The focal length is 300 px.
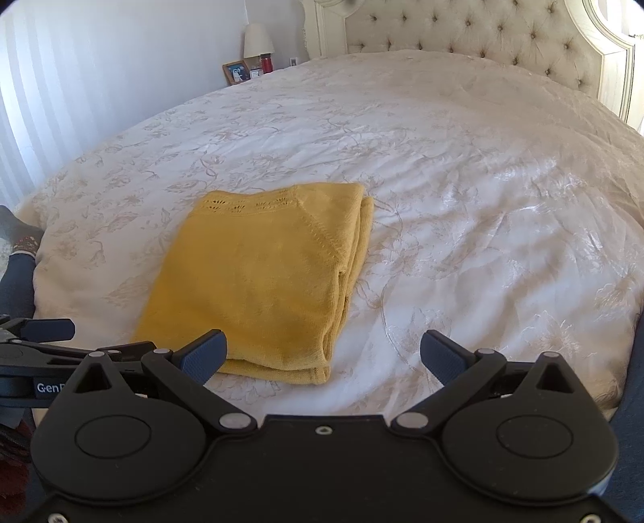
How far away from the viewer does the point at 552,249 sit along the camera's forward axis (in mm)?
266

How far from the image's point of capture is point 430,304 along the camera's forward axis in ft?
0.807

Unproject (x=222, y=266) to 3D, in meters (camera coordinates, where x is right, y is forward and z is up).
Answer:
(-0.095, 0.269, -0.001)

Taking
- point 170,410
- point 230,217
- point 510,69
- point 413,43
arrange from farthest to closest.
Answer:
point 413,43 → point 510,69 → point 230,217 → point 170,410

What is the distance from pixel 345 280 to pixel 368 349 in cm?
6.1

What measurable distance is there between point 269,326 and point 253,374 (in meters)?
0.039

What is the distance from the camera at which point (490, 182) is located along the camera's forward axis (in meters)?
0.383

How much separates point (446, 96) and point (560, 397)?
0.934 meters

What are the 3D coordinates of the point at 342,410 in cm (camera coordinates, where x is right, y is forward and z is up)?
(1.2, 19.1, -10.2)

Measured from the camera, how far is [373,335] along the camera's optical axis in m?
0.230

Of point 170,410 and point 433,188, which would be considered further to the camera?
point 433,188

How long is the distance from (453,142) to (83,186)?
83.7 centimetres

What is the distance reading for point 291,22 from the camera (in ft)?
4.522

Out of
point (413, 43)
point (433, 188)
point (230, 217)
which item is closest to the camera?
point (230, 217)

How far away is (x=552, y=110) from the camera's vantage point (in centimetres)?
61.4

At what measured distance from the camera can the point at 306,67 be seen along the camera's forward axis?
112.4cm

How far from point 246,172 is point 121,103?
4.444 feet

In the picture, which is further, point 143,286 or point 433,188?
point 433,188

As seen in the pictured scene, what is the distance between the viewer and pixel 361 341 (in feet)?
0.744

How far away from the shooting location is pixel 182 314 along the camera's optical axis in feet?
0.782

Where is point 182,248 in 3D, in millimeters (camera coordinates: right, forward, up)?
(-148, 287, 17)

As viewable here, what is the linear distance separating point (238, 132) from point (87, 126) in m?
1.159
